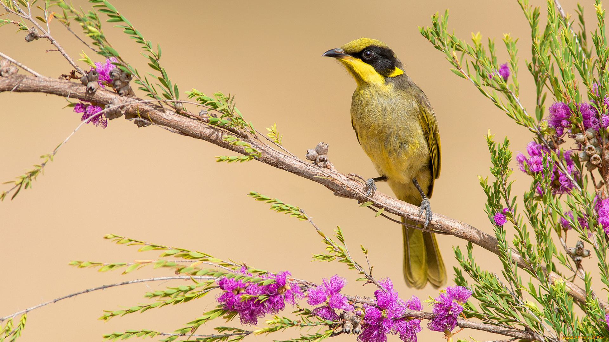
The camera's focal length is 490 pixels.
The scene depth at the yellow-tufted honeyeater is 30.7 centimeters.
